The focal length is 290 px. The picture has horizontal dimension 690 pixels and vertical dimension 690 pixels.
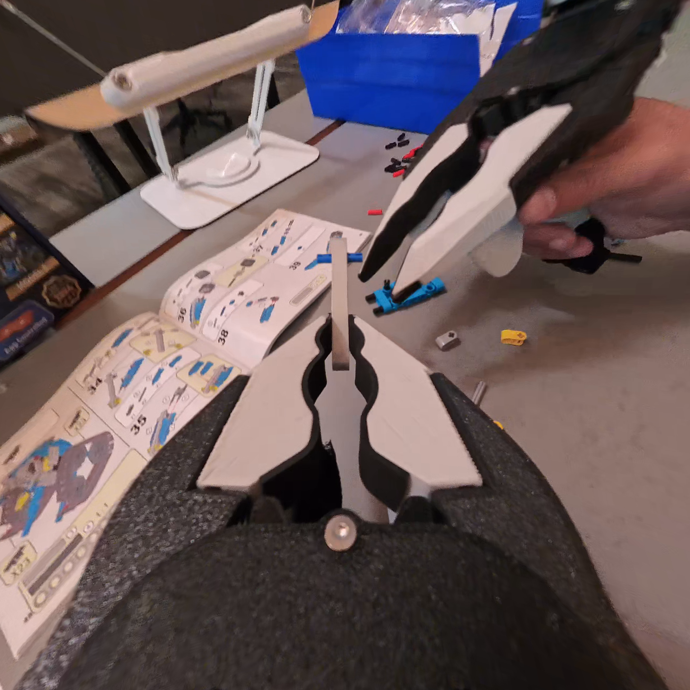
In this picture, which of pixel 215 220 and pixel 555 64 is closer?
pixel 555 64

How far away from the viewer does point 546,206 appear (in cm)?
13.7

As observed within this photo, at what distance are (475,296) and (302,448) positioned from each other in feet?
0.713

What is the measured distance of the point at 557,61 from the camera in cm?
12.9

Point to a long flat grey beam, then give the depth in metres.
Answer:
(340,295), 0.140 metres

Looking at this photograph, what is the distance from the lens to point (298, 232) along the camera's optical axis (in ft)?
1.034

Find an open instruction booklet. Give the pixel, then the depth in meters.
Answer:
(209, 335), 0.244 meters

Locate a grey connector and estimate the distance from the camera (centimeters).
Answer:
(447, 340), 21.0 centimeters

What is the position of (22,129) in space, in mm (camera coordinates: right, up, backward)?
(-2827, 1888, -2537)

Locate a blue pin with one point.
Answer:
(325, 257)

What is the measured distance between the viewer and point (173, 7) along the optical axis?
9.35 inches

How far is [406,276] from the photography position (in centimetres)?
13.9

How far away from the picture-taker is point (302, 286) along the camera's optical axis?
0.262 meters

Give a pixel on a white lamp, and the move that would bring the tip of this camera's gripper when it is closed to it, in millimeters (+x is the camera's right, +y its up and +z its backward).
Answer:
(231, 175), offset (-152, 215, -238)

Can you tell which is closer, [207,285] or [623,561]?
[623,561]

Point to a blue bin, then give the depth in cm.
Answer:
(392, 84), 38.7 cm

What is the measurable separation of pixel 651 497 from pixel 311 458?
19.5 centimetres

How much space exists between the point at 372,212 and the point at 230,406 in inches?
11.55

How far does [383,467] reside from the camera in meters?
0.069

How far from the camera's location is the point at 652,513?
0.486 ft

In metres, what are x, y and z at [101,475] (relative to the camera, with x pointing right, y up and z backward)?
(-0.158, -0.085, -0.188)

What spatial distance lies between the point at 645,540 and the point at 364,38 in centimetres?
54.4

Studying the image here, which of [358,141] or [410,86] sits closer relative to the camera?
[410,86]
